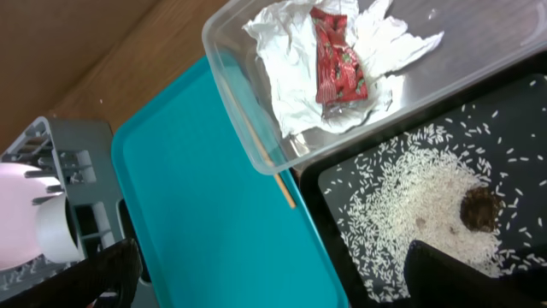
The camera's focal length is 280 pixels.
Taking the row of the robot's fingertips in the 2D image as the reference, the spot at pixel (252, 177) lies above it.
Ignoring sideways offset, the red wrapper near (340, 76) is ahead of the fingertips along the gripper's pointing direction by 225 mm.
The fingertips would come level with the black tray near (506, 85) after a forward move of 200 mm.
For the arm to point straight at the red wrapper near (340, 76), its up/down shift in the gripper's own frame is 23 mm up.
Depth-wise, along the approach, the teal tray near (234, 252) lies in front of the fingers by 232 mm.
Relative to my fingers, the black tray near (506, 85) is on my right.
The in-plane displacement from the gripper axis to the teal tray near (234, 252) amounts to 54 mm left and 226 mm down.
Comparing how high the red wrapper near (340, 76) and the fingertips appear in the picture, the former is higher.
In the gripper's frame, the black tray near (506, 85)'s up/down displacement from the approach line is 20 mm up.
